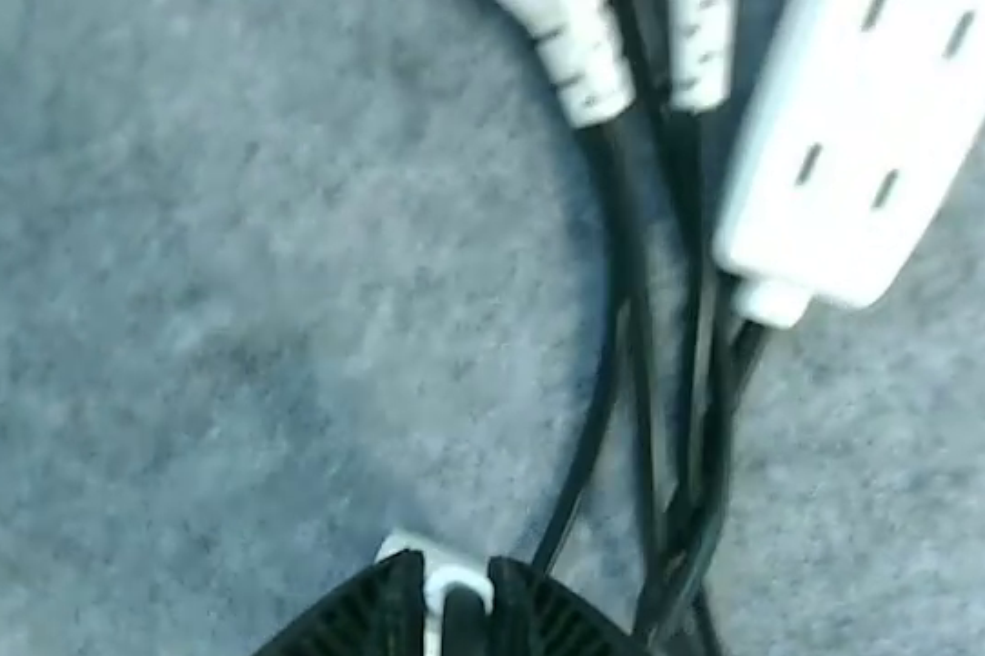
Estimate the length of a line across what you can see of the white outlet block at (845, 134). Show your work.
Real size ~ 3.2 cm
Endpoints: (755, 89), (949, 187)
Size in pixels = sqrt((949 - 755)**2 + (187 - 89)**2) = 217 px
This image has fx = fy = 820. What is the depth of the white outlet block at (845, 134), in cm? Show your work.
Distance = focal length * real size / size in pixels = 820 * 3.2 / 217 = 12.1 cm
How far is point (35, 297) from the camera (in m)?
0.157
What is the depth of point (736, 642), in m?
0.173
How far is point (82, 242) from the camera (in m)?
0.152
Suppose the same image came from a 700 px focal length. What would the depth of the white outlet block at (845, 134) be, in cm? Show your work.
Distance = focal length * real size / size in pixels = 700 * 3.2 / 217 = 10.3 cm
